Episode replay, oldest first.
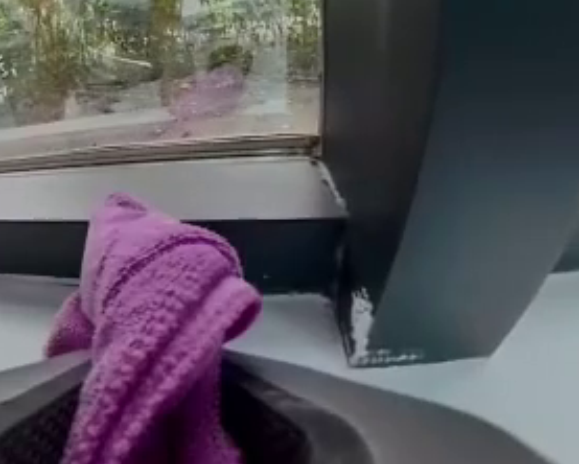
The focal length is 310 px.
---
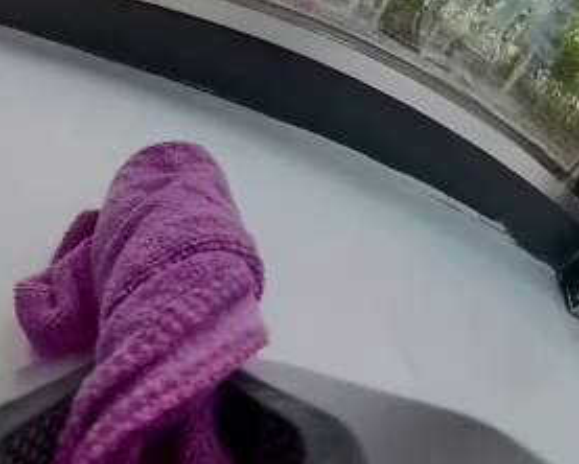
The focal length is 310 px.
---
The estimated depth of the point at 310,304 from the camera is 16.0 cm.
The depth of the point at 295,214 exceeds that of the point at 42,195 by 6.4 cm.
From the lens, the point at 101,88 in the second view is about 17.0 cm away.
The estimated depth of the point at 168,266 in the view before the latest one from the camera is 8.3 cm.
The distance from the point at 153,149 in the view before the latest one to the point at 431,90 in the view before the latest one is 17.6 cm.
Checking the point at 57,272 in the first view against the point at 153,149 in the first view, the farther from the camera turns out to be the point at 153,149 in the first view.
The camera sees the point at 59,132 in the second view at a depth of 14.0 cm.
